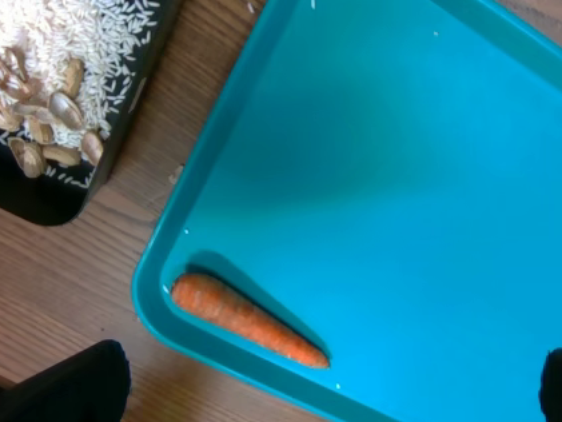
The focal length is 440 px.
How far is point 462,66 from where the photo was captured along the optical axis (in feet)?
0.820

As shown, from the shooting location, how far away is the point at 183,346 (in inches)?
12.77

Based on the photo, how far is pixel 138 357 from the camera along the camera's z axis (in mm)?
355

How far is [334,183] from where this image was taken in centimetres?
28.5

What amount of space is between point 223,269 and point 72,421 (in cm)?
23.4

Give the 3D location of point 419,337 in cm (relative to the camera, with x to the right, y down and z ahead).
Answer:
(10.6, 9.6, 31.8)

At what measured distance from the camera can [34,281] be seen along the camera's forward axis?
0.340 m

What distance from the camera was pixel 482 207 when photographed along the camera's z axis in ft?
0.913

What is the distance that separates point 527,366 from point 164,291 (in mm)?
284

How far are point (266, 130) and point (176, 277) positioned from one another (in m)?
0.126

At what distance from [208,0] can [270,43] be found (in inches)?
1.71

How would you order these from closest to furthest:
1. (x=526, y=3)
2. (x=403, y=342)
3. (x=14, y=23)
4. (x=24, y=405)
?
(x=24, y=405)
(x=526, y=3)
(x=14, y=23)
(x=403, y=342)

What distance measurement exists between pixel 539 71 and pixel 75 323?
0.369 m

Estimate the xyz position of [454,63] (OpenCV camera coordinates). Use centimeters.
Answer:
(10.5, -8.9, 25.0)

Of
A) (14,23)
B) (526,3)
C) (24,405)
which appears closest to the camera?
(24,405)

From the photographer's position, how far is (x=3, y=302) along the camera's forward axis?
13.76 inches

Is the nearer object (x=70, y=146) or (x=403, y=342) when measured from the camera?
(x=70, y=146)

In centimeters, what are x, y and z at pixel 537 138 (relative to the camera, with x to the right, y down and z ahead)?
(16.4, -4.7, 25.9)

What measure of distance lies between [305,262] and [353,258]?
1.34 inches

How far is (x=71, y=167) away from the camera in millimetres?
302

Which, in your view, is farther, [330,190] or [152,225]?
[152,225]

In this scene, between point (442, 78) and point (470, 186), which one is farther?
point (470, 186)

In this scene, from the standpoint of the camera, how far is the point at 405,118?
0.265 m
